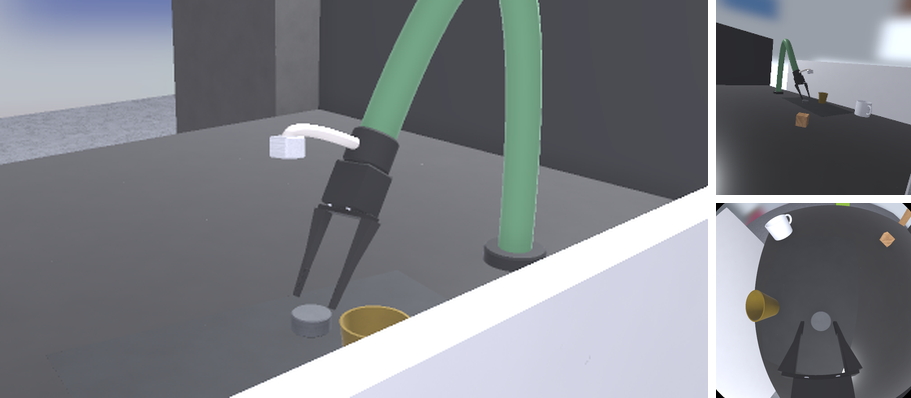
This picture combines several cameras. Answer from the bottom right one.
how to center the jaws on the mug at <780, 227>? left or right, up or down, how much
5.3in left; 10.6in up.

what move, relative to the hand itself, reaches the cup at <757, 306>
6.6in left; 0.6in up; 1.4in forward.

Compared with the jaws, is the cube on the left or the right?
Right.

